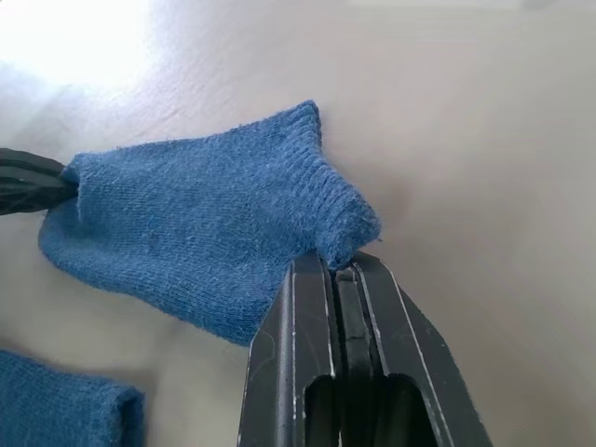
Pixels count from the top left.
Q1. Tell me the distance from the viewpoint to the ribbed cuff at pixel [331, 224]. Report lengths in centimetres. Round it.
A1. 9

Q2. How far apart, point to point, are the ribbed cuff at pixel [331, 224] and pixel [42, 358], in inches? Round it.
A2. 6

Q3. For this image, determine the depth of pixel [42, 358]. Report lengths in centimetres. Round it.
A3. 16

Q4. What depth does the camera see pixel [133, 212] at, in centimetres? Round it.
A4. 15

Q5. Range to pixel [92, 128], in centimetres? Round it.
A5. 24

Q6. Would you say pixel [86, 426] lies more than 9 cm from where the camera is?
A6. yes

